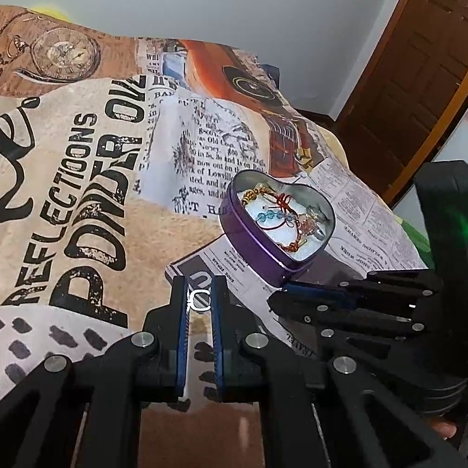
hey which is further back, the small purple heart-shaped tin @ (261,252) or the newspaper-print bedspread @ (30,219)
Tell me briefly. I think the small purple heart-shaped tin.
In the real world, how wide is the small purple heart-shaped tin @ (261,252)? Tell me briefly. Close to 3.6 inches.
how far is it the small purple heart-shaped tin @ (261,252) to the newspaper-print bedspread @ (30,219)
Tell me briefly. I get 6.4 inches.
